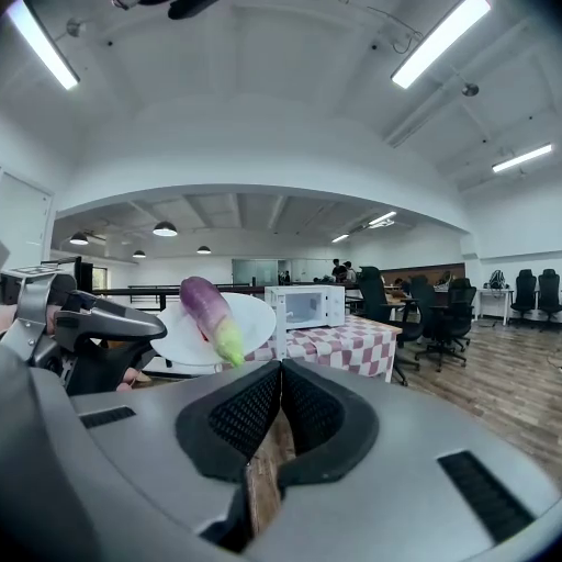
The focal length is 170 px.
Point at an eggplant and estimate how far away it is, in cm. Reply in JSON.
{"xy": [201, 299], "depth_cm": 17.6}
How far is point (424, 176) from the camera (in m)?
2.33
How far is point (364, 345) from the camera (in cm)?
76.5
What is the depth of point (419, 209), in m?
2.30
